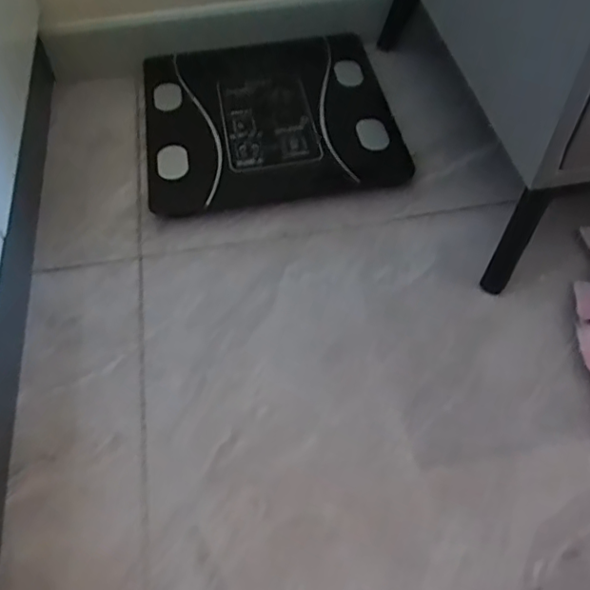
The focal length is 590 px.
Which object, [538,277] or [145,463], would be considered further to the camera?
[538,277]

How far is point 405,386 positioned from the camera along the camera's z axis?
0.464m

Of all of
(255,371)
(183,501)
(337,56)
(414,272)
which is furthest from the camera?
(337,56)

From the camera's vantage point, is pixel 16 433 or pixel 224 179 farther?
pixel 224 179

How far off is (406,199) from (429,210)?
0.025m

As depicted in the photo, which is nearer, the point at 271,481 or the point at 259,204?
the point at 271,481

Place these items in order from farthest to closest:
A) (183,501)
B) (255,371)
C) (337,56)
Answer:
(337,56) > (255,371) > (183,501)

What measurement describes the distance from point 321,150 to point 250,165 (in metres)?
0.073

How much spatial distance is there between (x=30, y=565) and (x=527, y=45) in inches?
18.89

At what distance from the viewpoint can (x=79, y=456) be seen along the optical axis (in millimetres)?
446

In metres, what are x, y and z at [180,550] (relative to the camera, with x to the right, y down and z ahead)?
(-0.080, 0.179, 0.411)

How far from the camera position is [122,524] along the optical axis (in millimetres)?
420

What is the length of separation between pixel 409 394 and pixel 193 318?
0.194 m

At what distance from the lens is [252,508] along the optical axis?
42.3 centimetres

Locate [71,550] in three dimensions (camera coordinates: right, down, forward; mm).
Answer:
(-156, 178, 409)

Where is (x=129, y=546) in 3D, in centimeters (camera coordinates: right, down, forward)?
(-11.6, 17.7, 41.3)

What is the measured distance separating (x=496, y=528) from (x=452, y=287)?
7.98 inches

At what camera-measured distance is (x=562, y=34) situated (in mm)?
345

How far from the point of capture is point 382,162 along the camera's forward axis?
0.592 m

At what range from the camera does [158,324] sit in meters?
0.513

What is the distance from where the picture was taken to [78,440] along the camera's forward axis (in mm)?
452

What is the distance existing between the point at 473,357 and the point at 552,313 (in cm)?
8.4

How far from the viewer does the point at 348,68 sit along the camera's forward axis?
64.3 centimetres
